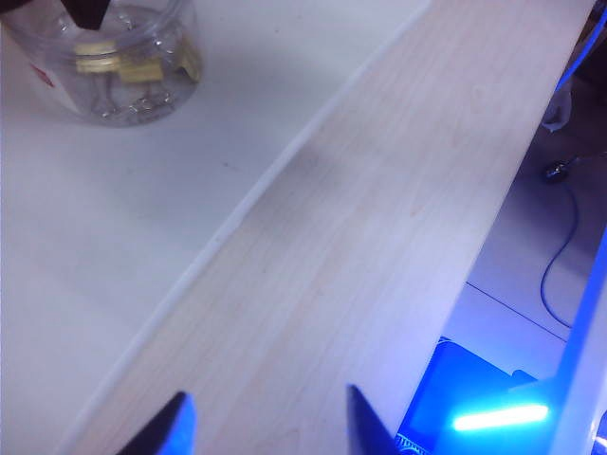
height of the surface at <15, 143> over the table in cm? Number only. 6
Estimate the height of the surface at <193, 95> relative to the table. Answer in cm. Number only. 6
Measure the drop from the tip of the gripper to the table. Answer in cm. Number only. 20
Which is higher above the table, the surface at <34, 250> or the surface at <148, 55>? surface at <148, 55>
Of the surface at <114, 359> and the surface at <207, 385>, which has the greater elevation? surface at <114, 359>
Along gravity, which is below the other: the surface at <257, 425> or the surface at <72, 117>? surface at <257, 425>
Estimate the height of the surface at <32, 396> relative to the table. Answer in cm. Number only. 6
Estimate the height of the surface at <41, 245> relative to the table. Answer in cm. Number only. 6
